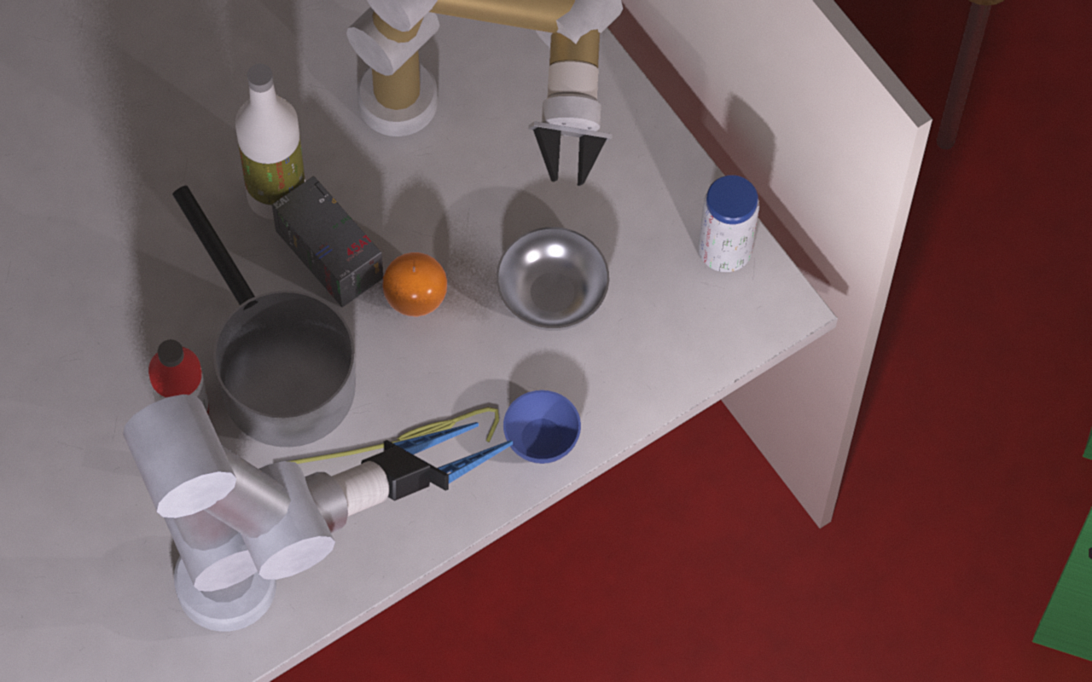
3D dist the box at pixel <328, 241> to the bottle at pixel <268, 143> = 0.16 m
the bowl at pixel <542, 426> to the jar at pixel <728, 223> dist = 0.34 m
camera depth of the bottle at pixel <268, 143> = 3.78 m
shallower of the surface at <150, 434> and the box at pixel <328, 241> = The surface at <150, 434>
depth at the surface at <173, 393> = 3.72 m
